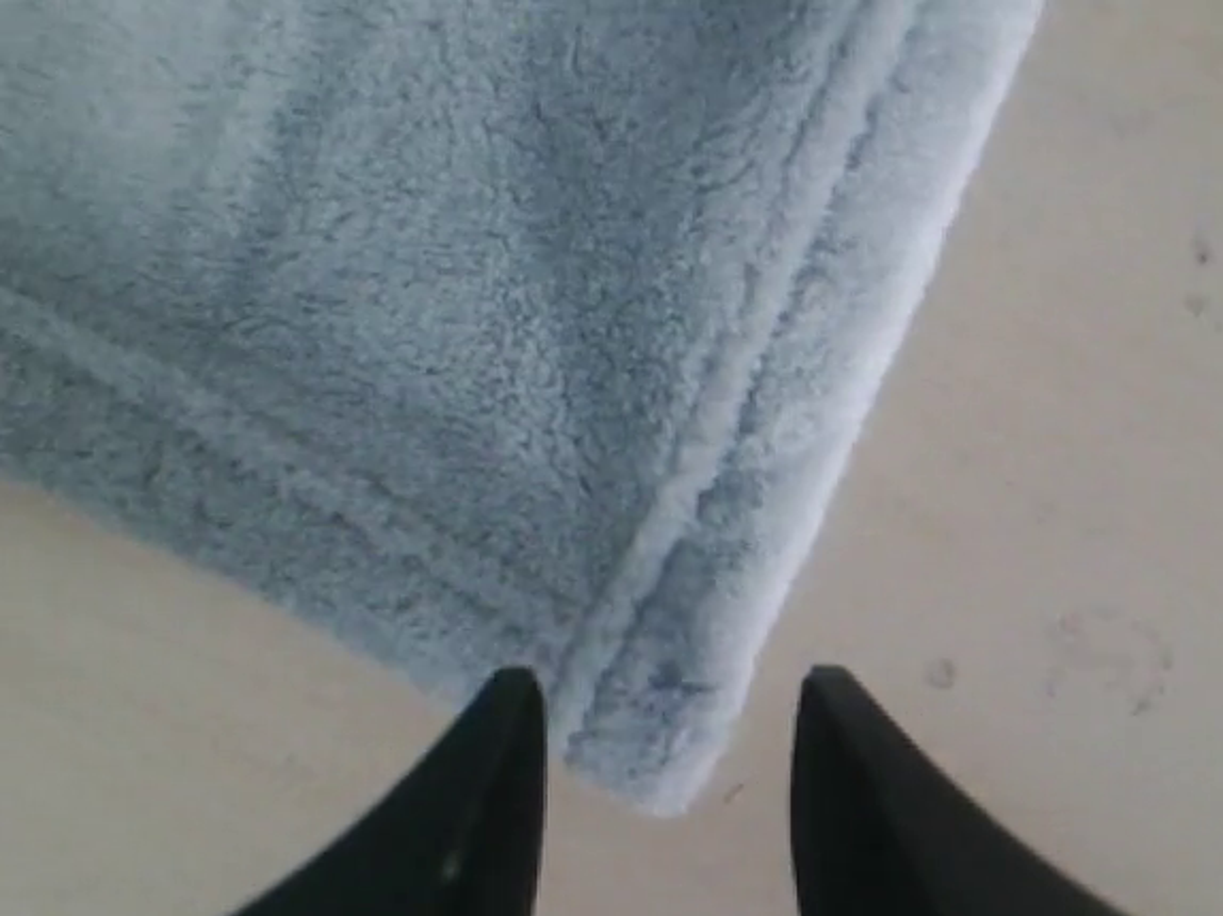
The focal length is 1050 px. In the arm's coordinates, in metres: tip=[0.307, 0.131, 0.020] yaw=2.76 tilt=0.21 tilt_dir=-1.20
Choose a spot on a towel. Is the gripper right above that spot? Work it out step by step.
Towel: at (471, 324)
Spot straight below the gripper: (692, 677)
Error right in the image ≈ -0.030 m
Error up in the image ≈ 0.046 m
Image right, in the arm's axes = (cos(yaw), sin(yaw)) = (cos(2.76), sin(2.76)) = (-0.928, 0.372)
Image up, in the arm's axes = (-sin(yaw), cos(yaw)) = (-0.372, -0.928)
Move = error right × image right + error up × image up = -0.030 × (-0.928, 0.372) + 0.046 × (-0.372, -0.928) = (0.011, -0.054) m
Target = tip + move = (0.307, 0.131) + (0.011, -0.054) = (0.318, 0.077) m
Distance to move = √(0.011² + (-0.054)²) = 0.055 m
Lined up (within 0.02 m)? 0.055 ≥ 0.02, so no
